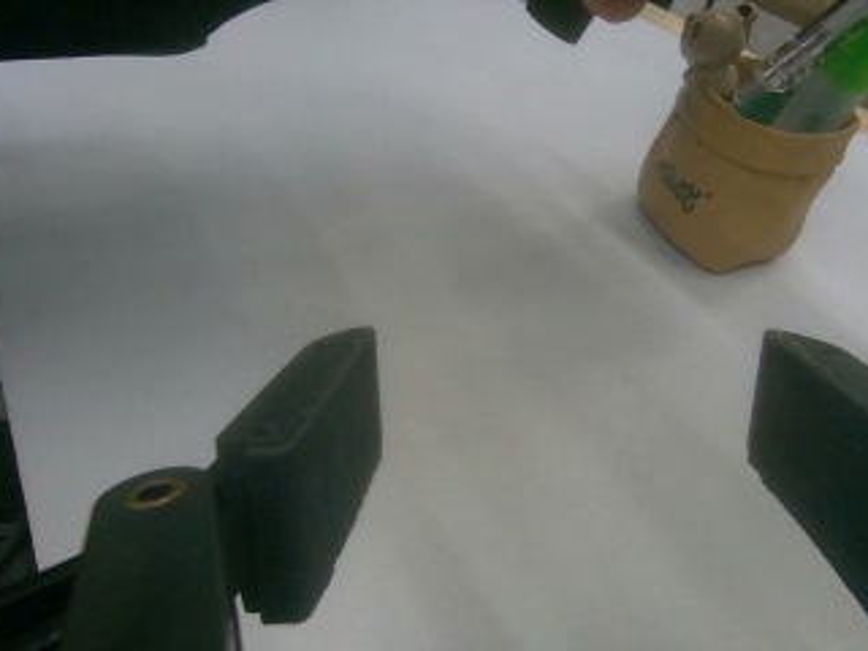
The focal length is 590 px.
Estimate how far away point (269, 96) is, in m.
0.356
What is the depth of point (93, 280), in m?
0.241
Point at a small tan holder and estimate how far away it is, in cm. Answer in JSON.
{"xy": [733, 174], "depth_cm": 25.4}
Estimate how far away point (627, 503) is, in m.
0.199
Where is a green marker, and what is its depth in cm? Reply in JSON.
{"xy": [834, 88], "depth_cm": 22.8}
